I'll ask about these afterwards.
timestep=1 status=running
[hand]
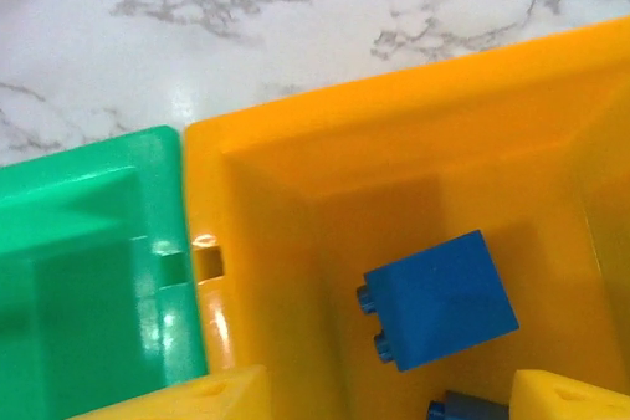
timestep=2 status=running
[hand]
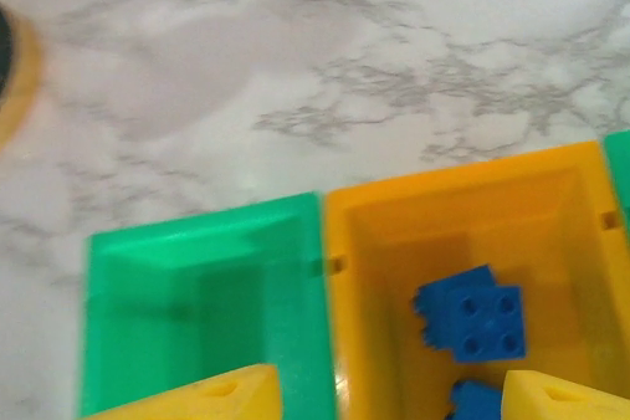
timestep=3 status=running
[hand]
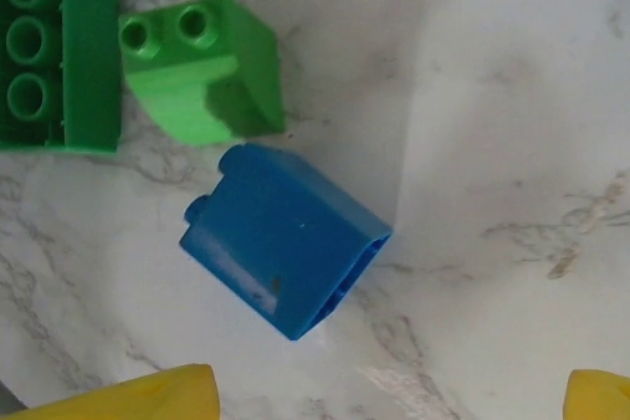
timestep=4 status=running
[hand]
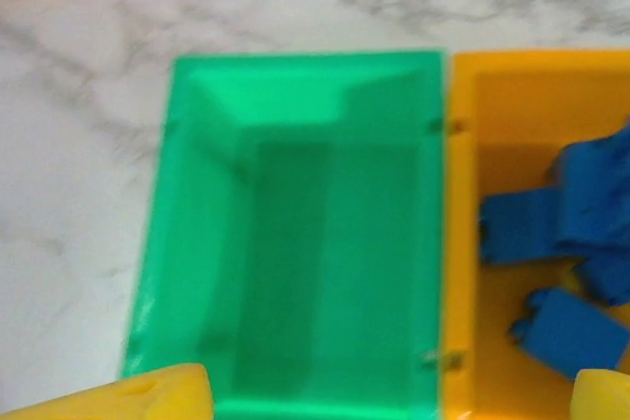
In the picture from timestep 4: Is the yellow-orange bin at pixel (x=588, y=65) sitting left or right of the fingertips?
right
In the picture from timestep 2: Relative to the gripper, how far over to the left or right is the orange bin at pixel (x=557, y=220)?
right 9 cm
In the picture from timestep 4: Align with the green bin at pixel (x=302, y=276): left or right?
left
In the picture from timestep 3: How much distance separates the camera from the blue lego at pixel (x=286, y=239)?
11 cm
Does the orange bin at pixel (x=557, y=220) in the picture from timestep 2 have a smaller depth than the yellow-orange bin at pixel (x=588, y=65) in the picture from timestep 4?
nope
